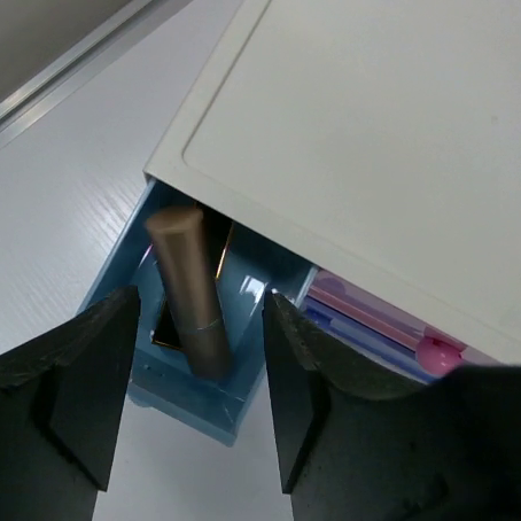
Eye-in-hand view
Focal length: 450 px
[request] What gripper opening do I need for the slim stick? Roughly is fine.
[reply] 2 cm
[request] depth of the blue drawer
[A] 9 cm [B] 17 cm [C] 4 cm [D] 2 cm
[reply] [B]
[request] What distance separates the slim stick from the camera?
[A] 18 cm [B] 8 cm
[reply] [A]
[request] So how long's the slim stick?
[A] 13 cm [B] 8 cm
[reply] [B]
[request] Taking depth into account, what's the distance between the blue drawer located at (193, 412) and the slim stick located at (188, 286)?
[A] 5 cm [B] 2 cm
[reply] [A]
